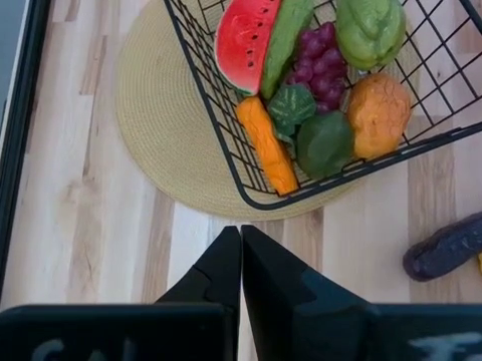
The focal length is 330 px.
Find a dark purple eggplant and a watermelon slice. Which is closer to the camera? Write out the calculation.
Dark purple eggplant: at (462, 240), depth: about 30.9 cm
Watermelon slice: at (248, 19), depth: about 36.4 cm
Depths: 30.9 < 36.4
Closer to the camera: dark purple eggplant
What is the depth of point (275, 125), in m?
0.366
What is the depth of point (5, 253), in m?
0.430
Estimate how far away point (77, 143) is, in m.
0.440
